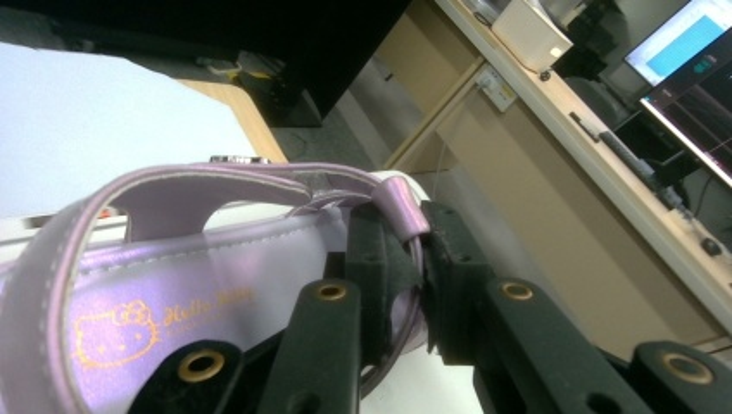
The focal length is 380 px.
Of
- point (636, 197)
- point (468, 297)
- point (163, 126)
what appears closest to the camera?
point (468, 297)

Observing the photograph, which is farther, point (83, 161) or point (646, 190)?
point (646, 190)

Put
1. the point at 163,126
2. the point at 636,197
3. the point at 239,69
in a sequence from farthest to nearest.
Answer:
the point at 239,69 → the point at 636,197 → the point at 163,126

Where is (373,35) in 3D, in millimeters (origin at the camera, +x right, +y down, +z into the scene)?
(30, -609, 1326)

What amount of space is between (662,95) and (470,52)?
2.386ft

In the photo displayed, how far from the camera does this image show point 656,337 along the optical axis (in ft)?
3.666

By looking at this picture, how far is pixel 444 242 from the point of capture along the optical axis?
0.289 feet

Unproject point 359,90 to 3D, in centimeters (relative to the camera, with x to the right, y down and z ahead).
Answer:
(-3.0, -65.4, 210.9)

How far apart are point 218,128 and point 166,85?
0.264ft

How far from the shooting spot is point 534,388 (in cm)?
5.3

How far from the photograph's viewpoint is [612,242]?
1.165 m

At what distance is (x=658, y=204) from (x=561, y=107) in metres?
0.432

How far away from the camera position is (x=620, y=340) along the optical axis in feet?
3.900

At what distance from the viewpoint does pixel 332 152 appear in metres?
1.636

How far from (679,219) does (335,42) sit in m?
1.305

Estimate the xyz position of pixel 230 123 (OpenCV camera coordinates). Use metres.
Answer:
(-0.170, -0.105, 0.472)

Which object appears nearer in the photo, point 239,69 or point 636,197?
point 636,197

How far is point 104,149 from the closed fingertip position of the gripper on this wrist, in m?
0.361

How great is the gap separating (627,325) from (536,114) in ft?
2.397

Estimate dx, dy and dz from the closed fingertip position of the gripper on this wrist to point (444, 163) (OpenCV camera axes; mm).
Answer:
(370, -217, 1686)

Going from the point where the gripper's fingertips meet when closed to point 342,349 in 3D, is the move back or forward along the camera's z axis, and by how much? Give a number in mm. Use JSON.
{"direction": "back", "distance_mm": 54}

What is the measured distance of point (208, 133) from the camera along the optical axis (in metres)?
0.440

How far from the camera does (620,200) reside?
1.116 metres

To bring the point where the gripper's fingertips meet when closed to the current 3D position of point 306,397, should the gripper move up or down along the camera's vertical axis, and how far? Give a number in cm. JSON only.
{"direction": "down", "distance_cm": 1.9}

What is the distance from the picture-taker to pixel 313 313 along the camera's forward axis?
0.220ft

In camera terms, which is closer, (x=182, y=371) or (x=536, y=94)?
(x=182, y=371)

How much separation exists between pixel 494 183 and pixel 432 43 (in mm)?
624
